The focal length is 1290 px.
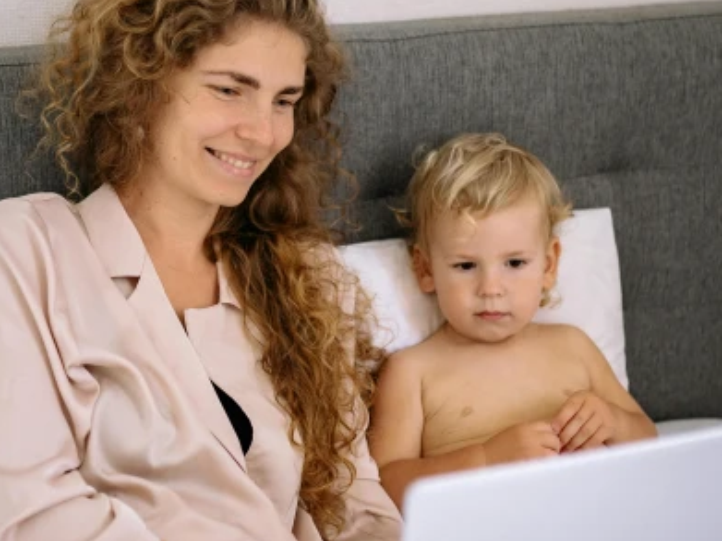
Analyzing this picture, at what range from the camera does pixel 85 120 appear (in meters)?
1.56

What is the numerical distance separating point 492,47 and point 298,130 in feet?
1.14

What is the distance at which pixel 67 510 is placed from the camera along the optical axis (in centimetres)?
130

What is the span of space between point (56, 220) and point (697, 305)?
1092mm

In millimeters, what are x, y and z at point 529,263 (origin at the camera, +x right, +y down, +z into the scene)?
(228, -10, 1754)

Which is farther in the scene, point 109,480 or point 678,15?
point 678,15

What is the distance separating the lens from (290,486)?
154 cm

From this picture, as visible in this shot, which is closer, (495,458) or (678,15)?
(495,458)

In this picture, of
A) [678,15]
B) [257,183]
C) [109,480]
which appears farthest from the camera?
[678,15]

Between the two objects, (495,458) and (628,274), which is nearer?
(495,458)

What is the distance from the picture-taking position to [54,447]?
1330 mm

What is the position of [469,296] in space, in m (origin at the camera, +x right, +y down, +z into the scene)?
(0.15, 0.03, 1.74)

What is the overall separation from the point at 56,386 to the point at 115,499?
0.45 feet

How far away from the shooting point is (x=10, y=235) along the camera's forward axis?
1.40 metres

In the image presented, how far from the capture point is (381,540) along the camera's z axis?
62.8 inches

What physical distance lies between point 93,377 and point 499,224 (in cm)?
59

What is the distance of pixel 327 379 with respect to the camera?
160cm

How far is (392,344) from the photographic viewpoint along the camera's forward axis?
71.2 inches

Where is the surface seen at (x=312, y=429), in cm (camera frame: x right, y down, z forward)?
(-6, 19, 157)

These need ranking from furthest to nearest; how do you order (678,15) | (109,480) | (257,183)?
(678,15)
(257,183)
(109,480)

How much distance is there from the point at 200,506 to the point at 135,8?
23.4 inches

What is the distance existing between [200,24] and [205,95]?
8 centimetres

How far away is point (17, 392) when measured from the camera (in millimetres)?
1317
